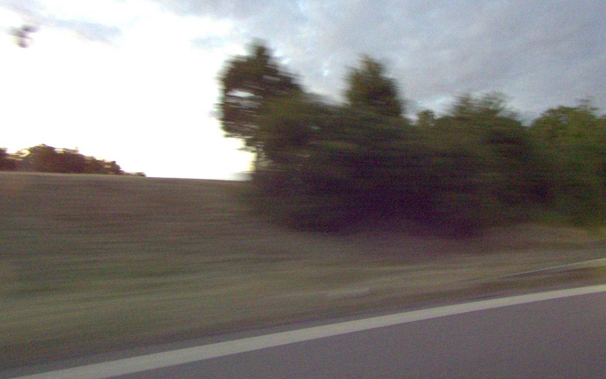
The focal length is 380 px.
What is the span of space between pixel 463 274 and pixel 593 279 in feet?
8.63

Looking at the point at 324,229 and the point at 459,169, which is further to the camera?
the point at 459,169

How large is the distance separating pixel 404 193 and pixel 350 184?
193 cm

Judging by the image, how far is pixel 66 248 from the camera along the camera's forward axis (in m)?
7.06

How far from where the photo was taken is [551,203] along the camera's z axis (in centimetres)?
1630

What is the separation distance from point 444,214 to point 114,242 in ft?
28.4

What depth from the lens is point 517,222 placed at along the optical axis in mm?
13738

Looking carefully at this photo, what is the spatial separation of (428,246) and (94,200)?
8.62m

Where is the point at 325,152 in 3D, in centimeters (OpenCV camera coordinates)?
(59, -93, 971)

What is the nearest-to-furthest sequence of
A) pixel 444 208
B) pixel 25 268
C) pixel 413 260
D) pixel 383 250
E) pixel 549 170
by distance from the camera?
1. pixel 25 268
2. pixel 413 260
3. pixel 383 250
4. pixel 444 208
5. pixel 549 170

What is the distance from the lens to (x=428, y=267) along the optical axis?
26.3 ft

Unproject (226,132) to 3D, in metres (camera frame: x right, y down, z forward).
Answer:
(-3.61, -2.62, 18.08)

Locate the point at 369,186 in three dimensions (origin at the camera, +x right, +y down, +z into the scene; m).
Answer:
(2.03, -0.08, 11.38)

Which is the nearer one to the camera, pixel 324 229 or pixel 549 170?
pixel 324 229

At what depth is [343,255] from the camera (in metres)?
9.04

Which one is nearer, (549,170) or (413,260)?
(413,260)

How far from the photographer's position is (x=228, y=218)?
9.84 m

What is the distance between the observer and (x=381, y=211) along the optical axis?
457 inches

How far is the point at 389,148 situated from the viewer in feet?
34.5

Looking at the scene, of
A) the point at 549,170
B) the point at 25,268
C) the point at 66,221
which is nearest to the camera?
the point at 25,268

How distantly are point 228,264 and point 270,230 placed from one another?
2.24 metres

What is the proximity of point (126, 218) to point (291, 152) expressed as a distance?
15.9 feet

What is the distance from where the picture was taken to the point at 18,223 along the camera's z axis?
7.57m
